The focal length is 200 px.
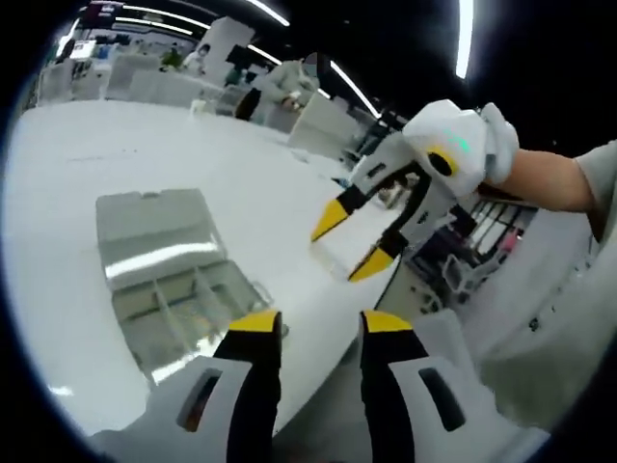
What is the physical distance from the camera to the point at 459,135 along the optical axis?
0.104 metres

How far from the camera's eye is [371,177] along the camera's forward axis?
0.180 meters

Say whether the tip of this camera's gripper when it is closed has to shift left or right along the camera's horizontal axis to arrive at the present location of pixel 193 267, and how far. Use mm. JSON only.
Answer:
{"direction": "left", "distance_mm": 136}

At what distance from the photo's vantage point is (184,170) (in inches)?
15.91

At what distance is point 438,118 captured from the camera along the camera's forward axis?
116 millimetres

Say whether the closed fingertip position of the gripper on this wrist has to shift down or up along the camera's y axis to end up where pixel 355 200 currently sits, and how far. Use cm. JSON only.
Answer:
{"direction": "up", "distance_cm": 7.3}

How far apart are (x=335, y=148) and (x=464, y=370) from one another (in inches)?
63.17

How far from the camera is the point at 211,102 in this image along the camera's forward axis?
2.026 m

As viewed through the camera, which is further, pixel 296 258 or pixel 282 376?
pixel 296 258

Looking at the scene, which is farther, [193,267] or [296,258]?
[296,258]

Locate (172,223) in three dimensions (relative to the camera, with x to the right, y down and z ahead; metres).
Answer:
(-0.186, -0.002, 0.216)

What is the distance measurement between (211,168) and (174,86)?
75.0 centimetres

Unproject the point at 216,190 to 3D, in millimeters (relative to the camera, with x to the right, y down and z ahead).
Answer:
(-227, -78, 418)

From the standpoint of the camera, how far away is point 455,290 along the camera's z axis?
6.521 ft

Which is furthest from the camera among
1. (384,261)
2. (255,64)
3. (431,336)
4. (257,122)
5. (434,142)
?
(255,64)

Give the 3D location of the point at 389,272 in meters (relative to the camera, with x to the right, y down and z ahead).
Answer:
(0.215, 0.140, 0.568)

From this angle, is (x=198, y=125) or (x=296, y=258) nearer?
(x=296, y=258)

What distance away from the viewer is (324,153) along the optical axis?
1491mm

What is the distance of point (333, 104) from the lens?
3.741ft

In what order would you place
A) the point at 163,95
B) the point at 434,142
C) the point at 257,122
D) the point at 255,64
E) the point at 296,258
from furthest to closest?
the point at 255,64 > the point at 257,122 > the point at 163,95 > the point at 296,258 > the point at 434,142

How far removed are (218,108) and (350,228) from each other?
256.9 centimetres

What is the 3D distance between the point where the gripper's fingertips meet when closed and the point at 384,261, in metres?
0.089

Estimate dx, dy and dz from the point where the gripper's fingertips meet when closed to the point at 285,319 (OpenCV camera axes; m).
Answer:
(-0.042, 0.085, 0.144)

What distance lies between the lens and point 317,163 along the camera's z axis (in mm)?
1193

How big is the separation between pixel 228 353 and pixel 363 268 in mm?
148

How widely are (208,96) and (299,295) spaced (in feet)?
9.385

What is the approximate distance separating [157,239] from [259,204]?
0.984 feet
